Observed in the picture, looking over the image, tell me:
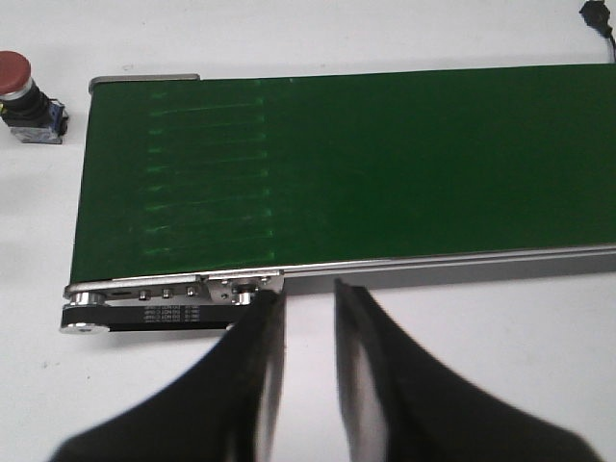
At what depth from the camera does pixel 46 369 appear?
1.082ft

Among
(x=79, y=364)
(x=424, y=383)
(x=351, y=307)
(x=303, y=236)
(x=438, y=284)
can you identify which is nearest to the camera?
(x=424, y=383)

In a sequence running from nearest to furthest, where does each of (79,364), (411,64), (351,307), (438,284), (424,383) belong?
(424,383) < (351,307) < (79,364) < (438,284) < (411,64)

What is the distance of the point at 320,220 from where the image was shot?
1.019 feet

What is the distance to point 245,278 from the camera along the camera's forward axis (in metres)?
0.30

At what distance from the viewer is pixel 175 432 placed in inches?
2.37

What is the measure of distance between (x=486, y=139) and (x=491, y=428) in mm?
310

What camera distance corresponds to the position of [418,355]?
0.276 ft

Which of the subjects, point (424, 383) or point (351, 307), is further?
point (351, 307)

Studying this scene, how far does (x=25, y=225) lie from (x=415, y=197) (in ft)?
0.98

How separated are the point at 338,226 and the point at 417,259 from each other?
55 mm

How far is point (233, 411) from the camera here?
0.221ft

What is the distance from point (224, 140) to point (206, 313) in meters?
0.12

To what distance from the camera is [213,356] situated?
0.276 ft

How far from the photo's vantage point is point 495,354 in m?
0.35

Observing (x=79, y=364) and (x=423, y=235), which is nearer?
(x=423, y=235)

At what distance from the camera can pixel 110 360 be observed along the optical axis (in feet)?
1.10

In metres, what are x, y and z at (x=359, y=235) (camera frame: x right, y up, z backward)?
(0.033, -0.017, -0.308)

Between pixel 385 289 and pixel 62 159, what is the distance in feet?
0.94

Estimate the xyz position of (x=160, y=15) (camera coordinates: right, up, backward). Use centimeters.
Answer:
(-14.6, 19.0, -46.8)

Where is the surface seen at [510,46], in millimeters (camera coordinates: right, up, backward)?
(201, 162, -474)

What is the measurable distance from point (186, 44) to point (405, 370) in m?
0.44
